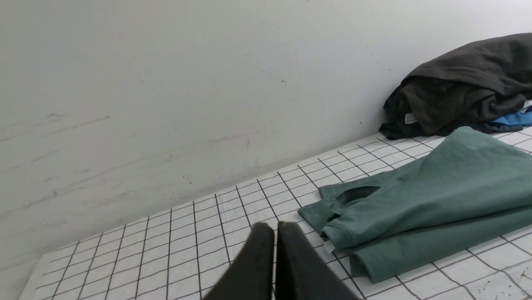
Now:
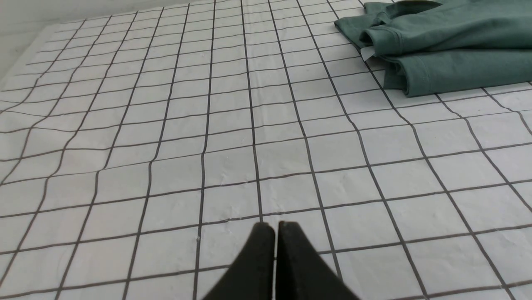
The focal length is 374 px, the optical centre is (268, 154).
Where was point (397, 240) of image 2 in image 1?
out of view
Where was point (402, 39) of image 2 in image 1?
[354, 235]
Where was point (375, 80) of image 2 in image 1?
[343, 268]
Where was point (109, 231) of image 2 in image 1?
out of view
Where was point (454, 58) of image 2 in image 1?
[400, 243]
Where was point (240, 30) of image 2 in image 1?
[219, 231]
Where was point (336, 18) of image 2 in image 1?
[299, 206]
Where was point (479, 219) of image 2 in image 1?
out of view
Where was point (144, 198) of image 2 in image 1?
out of view
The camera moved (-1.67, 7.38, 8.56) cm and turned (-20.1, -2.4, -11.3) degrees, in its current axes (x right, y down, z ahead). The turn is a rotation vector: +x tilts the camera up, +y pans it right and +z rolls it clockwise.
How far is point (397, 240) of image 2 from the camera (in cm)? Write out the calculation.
In image 1: out of view, so can't triangulate
Depth ≈ 26.3 cm
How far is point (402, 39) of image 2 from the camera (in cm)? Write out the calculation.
In image 1: (354, 235)
Lens distortion: small
With the camera's turn undone = (354, 235) rotated by (20.1, 2.4, 11.3) degrees = (364, 120)
Shift in y = 120 - 39 = 81 px
Pixels from centre = 120 - 154 = -34 px
Depth = (focal length × move down - pixels from centre × move ahead) / shift = (374 × 7.38 - (-34) × 8.56) / 81 = (2760.12 - (-291.04)) / 81 = 3051.16 / 81 = 37.7 cm
